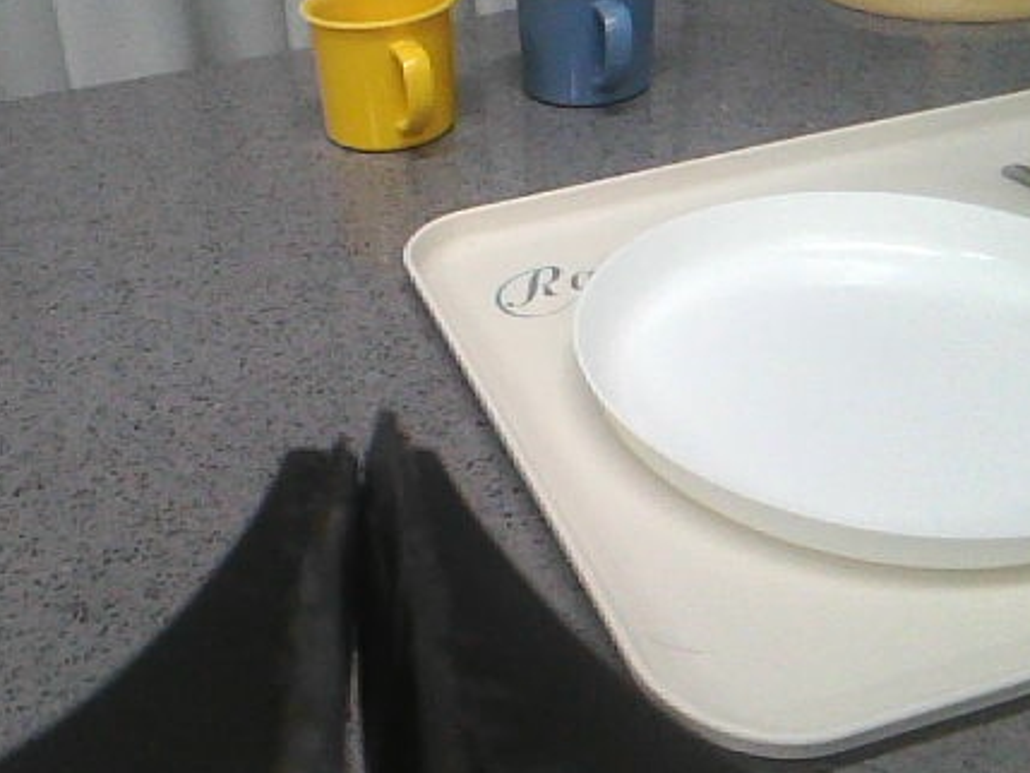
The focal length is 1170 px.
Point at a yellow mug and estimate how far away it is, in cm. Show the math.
Location: (382, 37)
Endpoints: (315, 62), (452, 62)
Apparent size = 452 - 315 = 137 px
Actual size: about 6.8 cm
Depth = focal length * actual size / apparent size = 1170 * 6.8 / 137 = 58.1 cm
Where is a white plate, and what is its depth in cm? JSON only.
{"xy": [879, 378], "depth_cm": 38.2}
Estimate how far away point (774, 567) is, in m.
0.317
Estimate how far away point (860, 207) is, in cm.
45.0
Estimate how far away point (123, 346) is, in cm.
45.5
